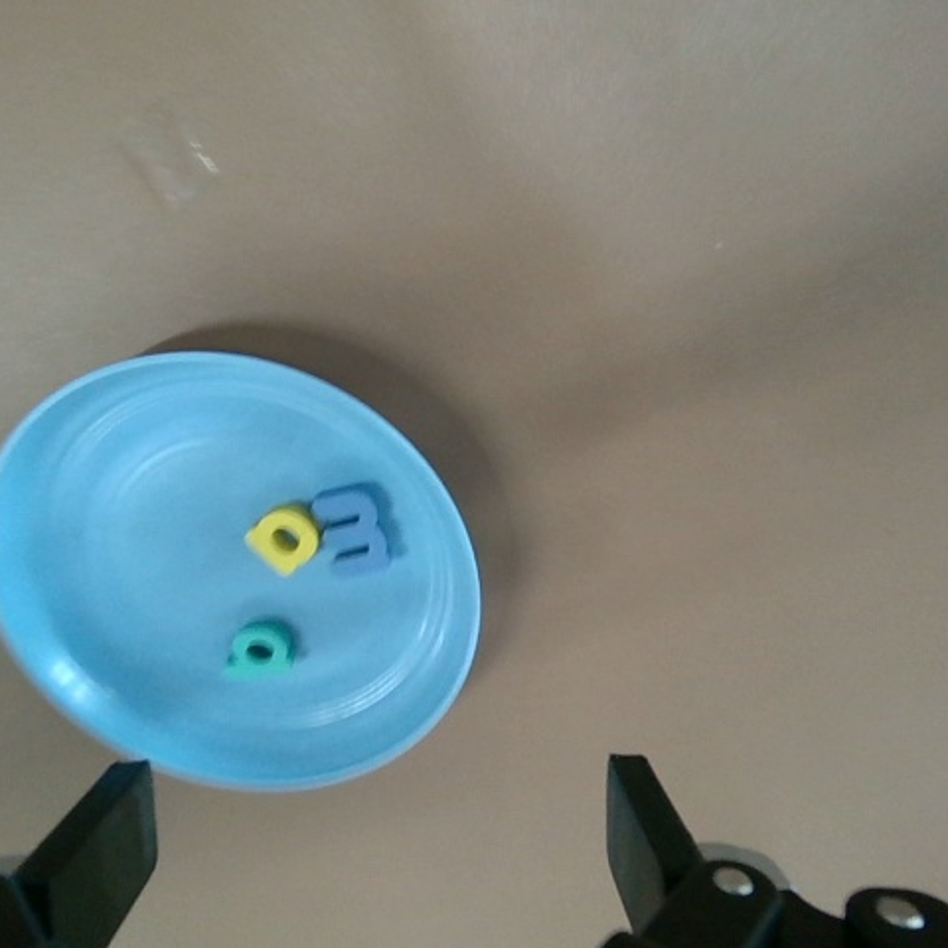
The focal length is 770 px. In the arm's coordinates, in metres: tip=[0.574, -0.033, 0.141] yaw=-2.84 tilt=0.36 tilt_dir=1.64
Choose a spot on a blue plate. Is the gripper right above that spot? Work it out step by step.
Blue plate: pixel (91, 553)
Spot straight below the gripper: (433, 498)
Gap right in the picture ≈ -0.144 m
Gap up in the picture ≈ -0.033 m
Picture right, in the arm's axes = (cos(yaw), sin(yaw)) = (cos(-2.84), sin(-2.84)) = (-0.955, -0.297)
Picture up, in the arm's axes = (-sin(yaw), cos(yaw)) = (0.297, -0.955)
Move = gap right × picture right + gap up × picture up = -0.144 × (-0.955, -0.297) + (-0.033) × (0.297, -0.955) = (0.128, 0.074) m
Goal = tip + move = (0.574, -0.033) + (0.128, 0.074) = (0.702, 0.041) m
Length of the move = √(0.128² + 0.074²) = 0.148 m
Lined up (within 0.02 m)? 0.148 ≥ 0.02, so no
